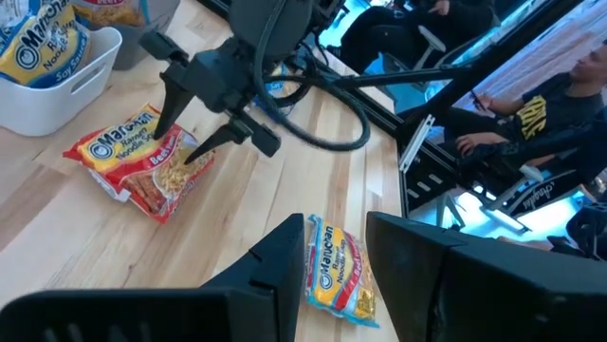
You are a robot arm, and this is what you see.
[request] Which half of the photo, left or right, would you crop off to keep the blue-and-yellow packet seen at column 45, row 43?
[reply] Right.
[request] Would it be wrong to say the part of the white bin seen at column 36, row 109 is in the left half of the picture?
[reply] No.
